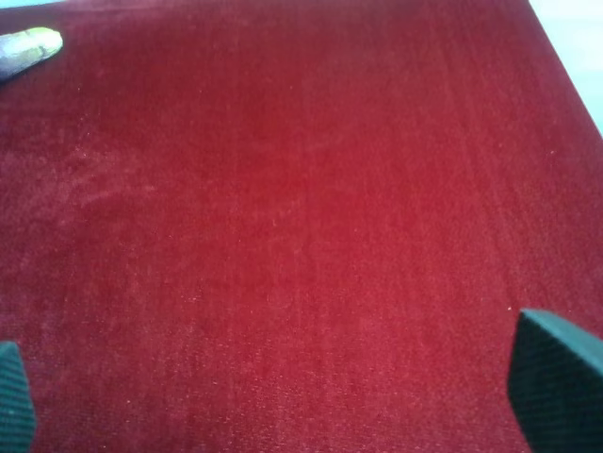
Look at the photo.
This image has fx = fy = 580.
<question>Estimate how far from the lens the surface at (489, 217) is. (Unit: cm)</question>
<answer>44.2</answer>
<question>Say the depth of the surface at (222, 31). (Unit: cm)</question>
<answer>57.0</answer>
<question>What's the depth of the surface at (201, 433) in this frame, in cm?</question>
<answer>35.3</answer>
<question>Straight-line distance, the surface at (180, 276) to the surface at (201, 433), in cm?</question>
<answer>11.4</answer>
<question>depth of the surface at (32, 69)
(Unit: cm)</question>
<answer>53.8</answer>
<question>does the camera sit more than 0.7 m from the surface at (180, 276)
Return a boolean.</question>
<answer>false</answer>
